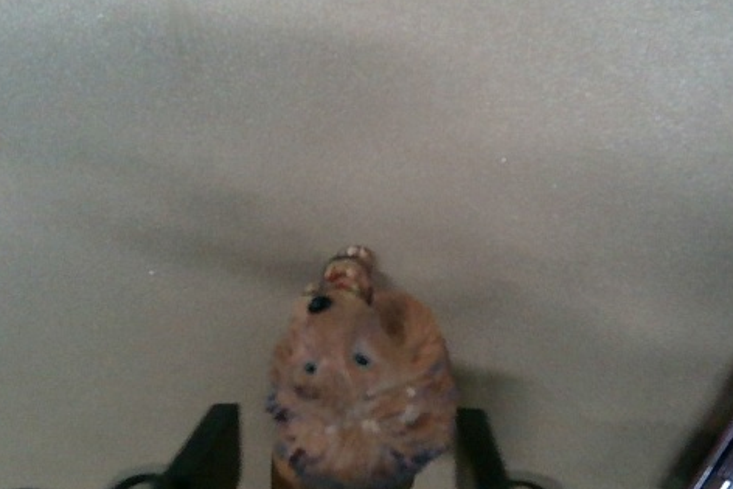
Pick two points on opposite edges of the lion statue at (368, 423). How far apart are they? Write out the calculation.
Actual size ≈ 2.9 cm
Opposite edges: (270, 420), (454, 427)
Apparent size = sqrt((454 - 270)^2 + (427 - 420)^2) = 184 px
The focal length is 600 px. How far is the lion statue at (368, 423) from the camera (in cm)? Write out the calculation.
Distance from the camera = focal length * actual size / apparent size = 600 * 2.9 / 184 = 9.5 cm
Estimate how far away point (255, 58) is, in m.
0.144
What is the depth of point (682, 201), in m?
0.141
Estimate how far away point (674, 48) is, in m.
0.133
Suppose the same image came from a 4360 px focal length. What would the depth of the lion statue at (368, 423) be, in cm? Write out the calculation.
Distance from the camera = focal length * actual size / apparent size = 4360 * 2.9 / 184 = 68.7 cm
